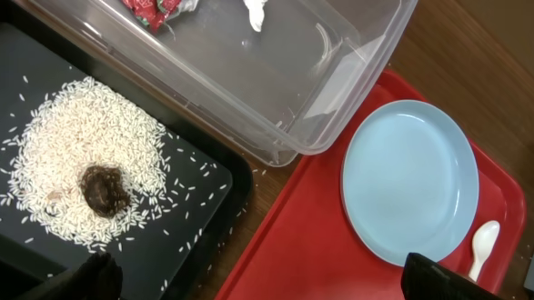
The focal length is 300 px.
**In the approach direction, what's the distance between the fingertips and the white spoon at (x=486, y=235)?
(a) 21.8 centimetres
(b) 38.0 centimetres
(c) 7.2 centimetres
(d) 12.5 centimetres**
(a) 21.8 centimetres

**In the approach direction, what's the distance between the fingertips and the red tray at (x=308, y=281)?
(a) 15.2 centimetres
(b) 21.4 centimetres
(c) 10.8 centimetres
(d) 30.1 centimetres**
(a) 15.2 centimetres

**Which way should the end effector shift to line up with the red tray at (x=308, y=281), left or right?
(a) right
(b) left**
(a) right

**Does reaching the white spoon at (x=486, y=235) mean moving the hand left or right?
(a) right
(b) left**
(a) right

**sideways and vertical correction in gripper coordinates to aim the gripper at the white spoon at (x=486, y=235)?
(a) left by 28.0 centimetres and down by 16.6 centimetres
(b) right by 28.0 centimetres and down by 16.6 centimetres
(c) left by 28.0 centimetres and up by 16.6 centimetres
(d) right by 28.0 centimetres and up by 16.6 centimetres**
(b) right by 28.0 centimetres and down by 16.6 centimetres

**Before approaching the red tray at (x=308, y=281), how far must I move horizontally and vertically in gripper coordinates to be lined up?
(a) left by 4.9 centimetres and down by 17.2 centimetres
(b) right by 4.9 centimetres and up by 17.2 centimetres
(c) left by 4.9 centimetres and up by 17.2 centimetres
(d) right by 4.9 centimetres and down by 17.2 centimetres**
(d) right by 4.9 centimetres and down by 17.2 centimetres

